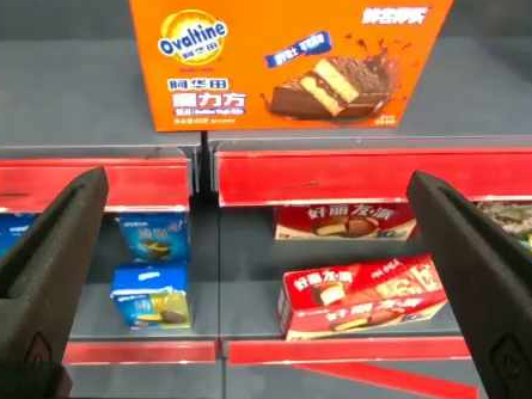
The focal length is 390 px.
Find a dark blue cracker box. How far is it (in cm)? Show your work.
Location: (147, 283)
Edge pixels: (111, 296), (185, 294)
Apparent span = sqrt((185 - 111)**2 + (296 - 294)**2) = 74 px
Physical span ~ 10.0 cm
Depth = focal length * physical span / apparent span = 390 * 10.0 / 74 = 52.7 cm
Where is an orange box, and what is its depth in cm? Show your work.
Location: (283, 54)
Edge pixels: (140, 54), (427, 54)
Apparent span = 427 - 140 = 287 px
Physical span ~ 17.9 cm
Depth = focal length * physical span / apparent span = 390 * 17.9 / 287 = 24.3 cm
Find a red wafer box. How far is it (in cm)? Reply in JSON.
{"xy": [347, 299], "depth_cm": 53.4}
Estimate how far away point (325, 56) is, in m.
0.244
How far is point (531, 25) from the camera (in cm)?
37.6
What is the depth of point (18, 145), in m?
0.282
